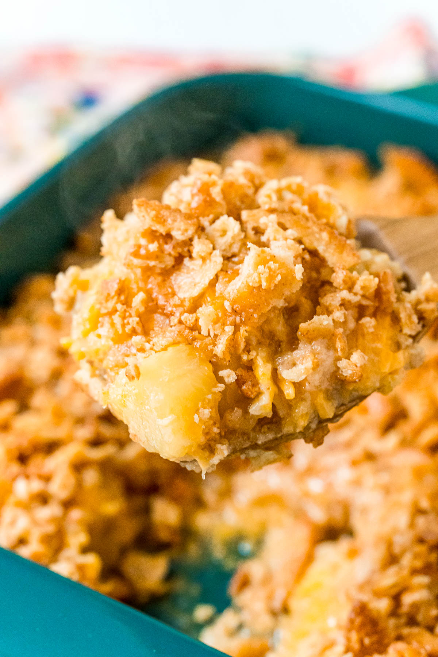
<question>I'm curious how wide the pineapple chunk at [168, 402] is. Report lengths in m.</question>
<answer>0.02 meters</answer>
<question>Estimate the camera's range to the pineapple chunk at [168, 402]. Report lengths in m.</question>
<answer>0.17 meters</answer>
